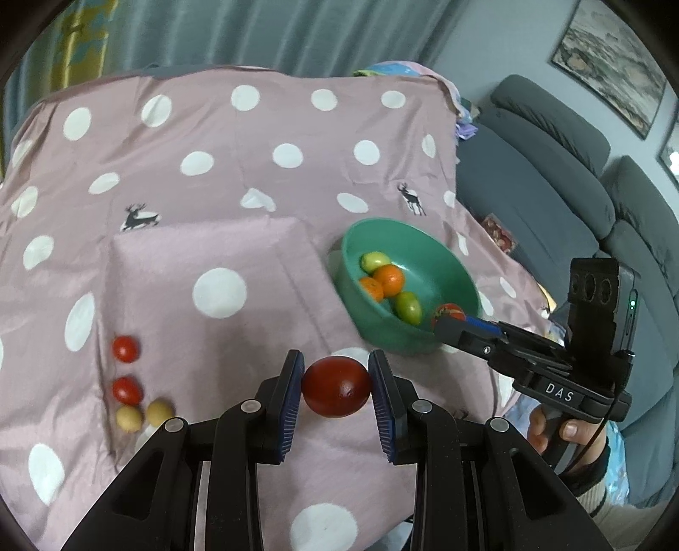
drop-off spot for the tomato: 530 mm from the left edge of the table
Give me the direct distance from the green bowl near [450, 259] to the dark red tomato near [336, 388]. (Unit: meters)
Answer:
0.341m
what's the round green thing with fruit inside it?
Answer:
bowl
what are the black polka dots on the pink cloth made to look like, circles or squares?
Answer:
the dots are white, and mostly circles
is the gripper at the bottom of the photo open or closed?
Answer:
closed around a dark red tomato
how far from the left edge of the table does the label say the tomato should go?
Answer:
the label says it should go 530 mm from the left edge.
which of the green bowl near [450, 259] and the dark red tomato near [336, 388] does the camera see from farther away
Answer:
The green bowl
